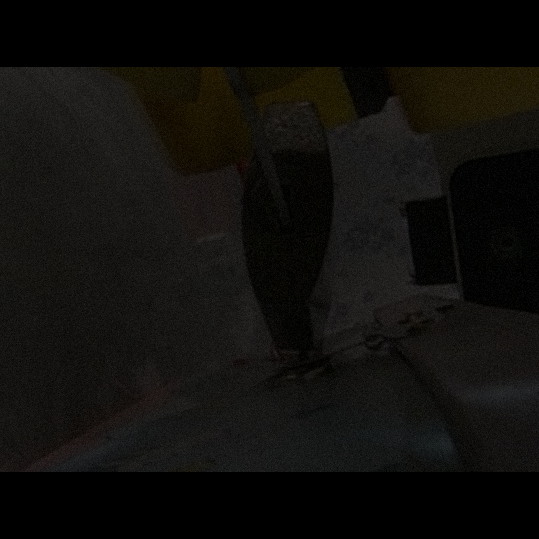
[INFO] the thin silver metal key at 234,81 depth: 88 millimeters
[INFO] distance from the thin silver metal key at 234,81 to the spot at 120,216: 129 millimeters
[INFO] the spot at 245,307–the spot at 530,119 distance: 259 millimeters
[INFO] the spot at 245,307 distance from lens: 409 millimeters
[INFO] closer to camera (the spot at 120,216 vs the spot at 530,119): the spot at 530,119
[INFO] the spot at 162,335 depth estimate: 216 millimeters
